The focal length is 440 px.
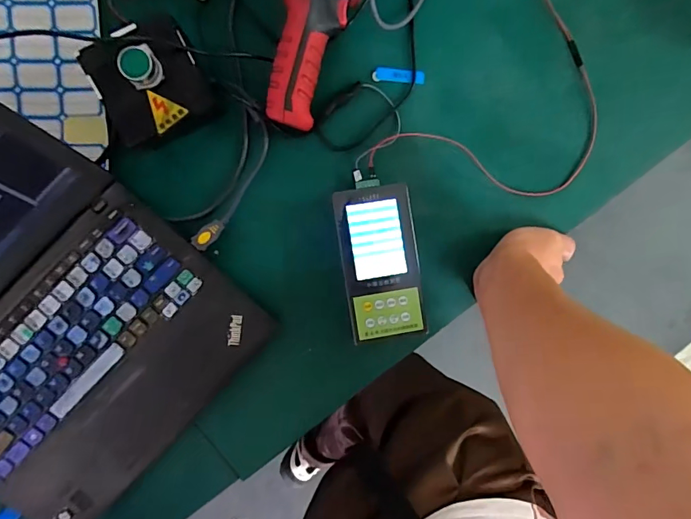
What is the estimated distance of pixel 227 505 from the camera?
1.318 metres

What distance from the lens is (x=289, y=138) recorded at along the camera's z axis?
449mm

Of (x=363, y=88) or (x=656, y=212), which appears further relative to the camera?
(x=656, y=212)

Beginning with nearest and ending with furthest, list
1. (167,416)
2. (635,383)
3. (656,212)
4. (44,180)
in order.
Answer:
(635,383) < (44,180) < (167,416) < (656,212)

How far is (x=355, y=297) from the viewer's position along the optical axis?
433mm

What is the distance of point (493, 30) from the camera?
17.33 inches

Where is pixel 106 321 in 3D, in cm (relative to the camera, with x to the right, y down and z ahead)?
(-22.6, 5.9, 44.1)

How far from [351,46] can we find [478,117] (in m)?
0.149

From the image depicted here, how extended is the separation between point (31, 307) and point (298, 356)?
25.2 centimetres

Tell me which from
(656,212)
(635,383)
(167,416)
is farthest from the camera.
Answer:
(656,212)

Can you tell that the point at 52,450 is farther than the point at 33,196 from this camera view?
Yes

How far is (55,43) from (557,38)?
0.495 meters

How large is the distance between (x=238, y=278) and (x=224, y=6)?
26.8cm

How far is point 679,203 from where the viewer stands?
49.14 inches

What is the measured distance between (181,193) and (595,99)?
43.8 centimetres

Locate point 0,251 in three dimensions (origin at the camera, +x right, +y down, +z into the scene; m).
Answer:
(-0.307, -0.007, 0.421)

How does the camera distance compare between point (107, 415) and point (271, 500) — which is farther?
point (271, 500)

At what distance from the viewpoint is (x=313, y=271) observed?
460mm

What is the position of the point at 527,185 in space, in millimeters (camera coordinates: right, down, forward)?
(191, -77, 448)

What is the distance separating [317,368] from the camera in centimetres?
46.1

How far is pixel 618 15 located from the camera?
16.83 inches

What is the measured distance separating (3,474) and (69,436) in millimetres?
69

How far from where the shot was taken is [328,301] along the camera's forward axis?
0.459 metres
